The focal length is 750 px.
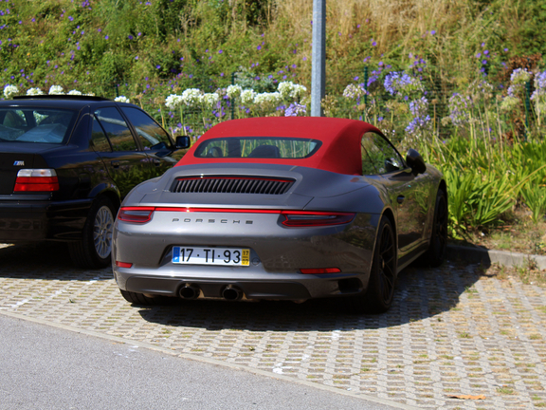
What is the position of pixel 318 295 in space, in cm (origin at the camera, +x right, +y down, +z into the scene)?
(32, 62, 514)

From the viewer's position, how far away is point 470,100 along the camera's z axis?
11.5 m

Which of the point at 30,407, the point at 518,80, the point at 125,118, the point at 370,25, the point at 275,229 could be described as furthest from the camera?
the point at 370,25

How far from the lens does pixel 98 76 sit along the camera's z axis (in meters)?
21.9

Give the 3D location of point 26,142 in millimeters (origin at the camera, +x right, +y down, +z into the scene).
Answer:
(-2335, -587, 7123)

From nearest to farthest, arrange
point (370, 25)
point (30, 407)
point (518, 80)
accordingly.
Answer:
point (30, 407) → point (518, 80) → point (370, 25)

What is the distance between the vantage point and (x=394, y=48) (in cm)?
1779

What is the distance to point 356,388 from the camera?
412cm

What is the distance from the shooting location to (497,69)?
52.7 ft

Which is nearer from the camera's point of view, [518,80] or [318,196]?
[318,196]

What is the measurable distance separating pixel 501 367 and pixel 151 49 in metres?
18.9

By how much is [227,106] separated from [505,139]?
744 cm

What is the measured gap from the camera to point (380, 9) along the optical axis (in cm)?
1889

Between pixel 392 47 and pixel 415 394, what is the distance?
15.0 meters

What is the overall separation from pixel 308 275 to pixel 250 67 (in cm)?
1447

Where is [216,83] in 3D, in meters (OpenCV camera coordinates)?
(-1.42, -3.04, 18.88)

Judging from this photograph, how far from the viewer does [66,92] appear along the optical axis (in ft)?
64.0

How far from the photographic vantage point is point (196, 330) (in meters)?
5.35

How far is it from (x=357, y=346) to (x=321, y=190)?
43.3 inches

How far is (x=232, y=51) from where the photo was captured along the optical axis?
20.5 m

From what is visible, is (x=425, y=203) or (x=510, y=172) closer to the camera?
(x=425, y=203)

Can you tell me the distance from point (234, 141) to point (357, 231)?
134 cm

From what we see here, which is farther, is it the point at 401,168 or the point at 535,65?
the point at 535,65
